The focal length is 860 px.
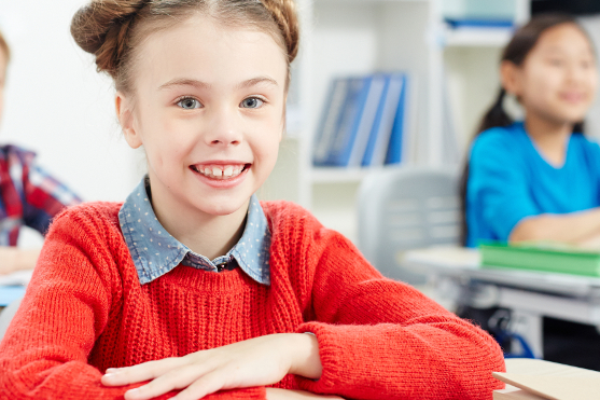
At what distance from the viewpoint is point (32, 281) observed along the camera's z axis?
924 millimetres

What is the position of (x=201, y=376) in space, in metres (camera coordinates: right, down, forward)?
(-0.09, 0.16, 0.79)

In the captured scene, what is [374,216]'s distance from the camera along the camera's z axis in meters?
2.42

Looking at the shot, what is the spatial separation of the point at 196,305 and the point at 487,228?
59.6 inches

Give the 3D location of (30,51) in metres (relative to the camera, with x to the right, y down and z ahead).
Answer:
(-0.89, -0.49, 2.75)

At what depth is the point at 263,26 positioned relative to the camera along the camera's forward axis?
41.4 inches

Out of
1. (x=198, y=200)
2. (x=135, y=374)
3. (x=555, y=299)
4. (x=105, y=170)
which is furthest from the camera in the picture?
(x=105, y=170)

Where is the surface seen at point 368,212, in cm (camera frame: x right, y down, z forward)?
(19, 4, 243)

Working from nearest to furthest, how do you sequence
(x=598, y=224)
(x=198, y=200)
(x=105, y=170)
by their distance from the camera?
(x=198, y=200) < (x=598, y=224) < (x=105, y=170)

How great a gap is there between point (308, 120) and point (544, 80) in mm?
820

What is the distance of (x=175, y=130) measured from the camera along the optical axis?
98cm

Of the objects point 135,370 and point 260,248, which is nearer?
point 135,370

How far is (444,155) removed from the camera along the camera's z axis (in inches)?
127

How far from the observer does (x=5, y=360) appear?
78 centimetres

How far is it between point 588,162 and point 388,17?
44.4 inches

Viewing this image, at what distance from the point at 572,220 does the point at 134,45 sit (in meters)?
1.49

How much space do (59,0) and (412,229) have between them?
1.39m

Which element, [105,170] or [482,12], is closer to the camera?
[105,170]

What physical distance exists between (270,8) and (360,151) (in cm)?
199

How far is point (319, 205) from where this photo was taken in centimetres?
329

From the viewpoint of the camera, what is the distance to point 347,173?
9.90ft

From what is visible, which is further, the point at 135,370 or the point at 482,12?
the point at 482,12

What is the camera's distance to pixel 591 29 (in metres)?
3.37
